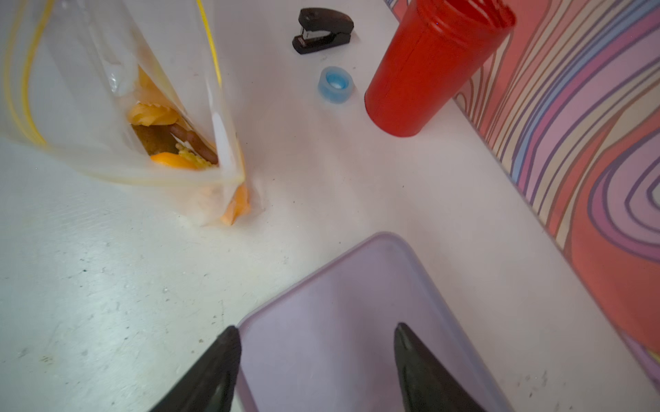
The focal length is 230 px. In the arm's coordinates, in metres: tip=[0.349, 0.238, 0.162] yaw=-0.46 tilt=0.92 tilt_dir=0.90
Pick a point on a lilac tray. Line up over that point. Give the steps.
Lilac tray: pixel (317, 339)
Where the gripper would land: (280, 325)
Error right in the image ≈ 0.037 m
Error up in the image ≈ -0.012 m
Image right, in the arm's axes = (cos(yaw), sin(yaw)) = (cos(-0.46), sin(-0.46)) = (0.896, -0.444)
Image up, in the arm's axes = (-sin(yaw), cos(yaw)) = (0.444, 0.896)
Move = error right × image right + error up × image up = 0.037 × (0.896, -0.444) + (-0.012) × (0.444, 0.896) = (0.028, -0.027) m
New position = tip + move = (0.349, 0.238) + (0.028, -0.027) = (0.377, 0.211) m
Distance to move = √(0.028² + (-0.027)²) = 0.039 m
Lined up already (within 0.02 m)? 0.039 ≥ 0.02, so no
